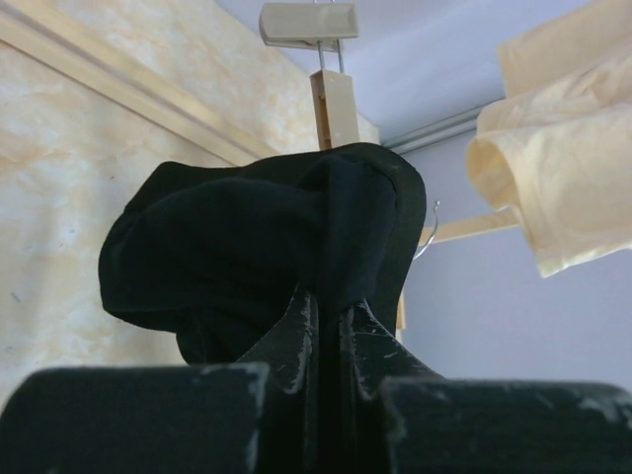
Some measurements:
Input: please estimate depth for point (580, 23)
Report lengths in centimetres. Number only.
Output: 41
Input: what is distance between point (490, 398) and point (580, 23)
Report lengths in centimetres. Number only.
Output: 50
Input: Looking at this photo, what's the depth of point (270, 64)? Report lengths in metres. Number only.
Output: 0.53
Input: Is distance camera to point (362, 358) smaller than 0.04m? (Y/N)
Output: N
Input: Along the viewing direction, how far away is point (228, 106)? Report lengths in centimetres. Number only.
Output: 46
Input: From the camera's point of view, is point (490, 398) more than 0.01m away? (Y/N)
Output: Y
